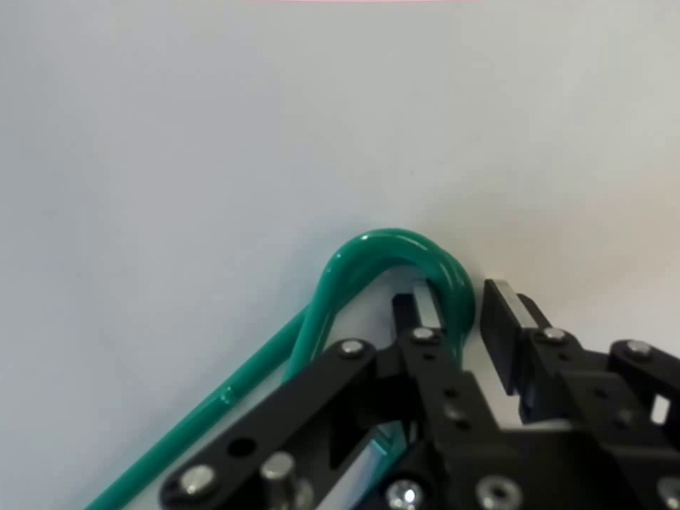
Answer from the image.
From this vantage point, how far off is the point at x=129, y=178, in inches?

6.8

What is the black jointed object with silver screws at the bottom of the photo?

A robotic gripper

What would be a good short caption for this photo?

A black robotic gripper reaches around the curved end of a shiny green rod on a pale surface.

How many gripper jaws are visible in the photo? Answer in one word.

Two

